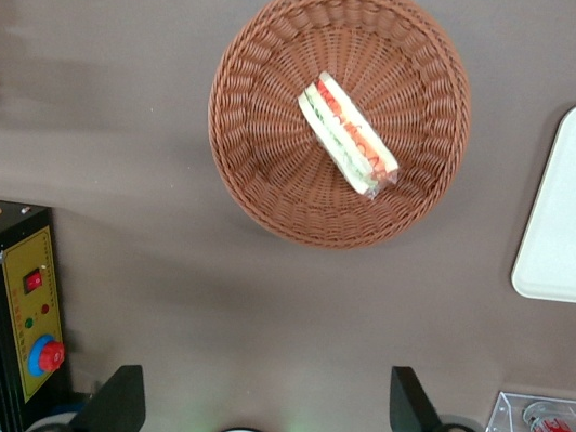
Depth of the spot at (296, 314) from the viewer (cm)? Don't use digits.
sixty-two centimetres
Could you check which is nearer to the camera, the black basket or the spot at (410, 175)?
no black basket visible
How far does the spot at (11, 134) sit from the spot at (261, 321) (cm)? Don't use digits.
forty-two centimetres
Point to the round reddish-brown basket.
(256, 136)
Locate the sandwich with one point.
(348, 136)
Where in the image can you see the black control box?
(27, 319)
